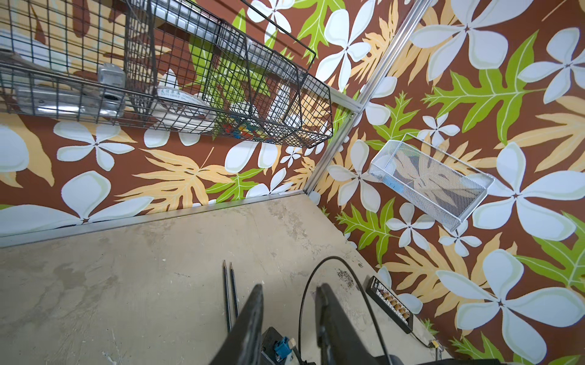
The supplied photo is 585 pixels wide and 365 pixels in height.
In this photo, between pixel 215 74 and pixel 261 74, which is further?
pixel 261 74

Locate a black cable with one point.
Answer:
(338, 258)

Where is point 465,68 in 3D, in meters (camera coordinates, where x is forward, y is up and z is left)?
(0.582, 0.298, -0.494)

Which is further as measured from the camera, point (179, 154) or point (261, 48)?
point (179, 154)

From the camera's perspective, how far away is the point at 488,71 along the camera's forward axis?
54.9 cm

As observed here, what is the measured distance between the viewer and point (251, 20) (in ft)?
1.193

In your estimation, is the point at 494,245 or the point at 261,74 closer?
the point at 261,74

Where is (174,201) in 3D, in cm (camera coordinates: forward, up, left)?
(51.9, -4.9, 29.5)

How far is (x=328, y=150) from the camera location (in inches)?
33.77

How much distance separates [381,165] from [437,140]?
0.171 meters

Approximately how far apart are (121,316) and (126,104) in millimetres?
304

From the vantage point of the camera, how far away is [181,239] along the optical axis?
1.503ft

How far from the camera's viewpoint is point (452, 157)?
606 mm

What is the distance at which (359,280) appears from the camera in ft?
2.090

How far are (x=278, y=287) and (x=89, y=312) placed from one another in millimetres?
327

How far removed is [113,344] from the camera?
0.290 meters

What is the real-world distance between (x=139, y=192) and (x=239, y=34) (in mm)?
365

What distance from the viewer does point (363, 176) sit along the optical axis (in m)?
0.794
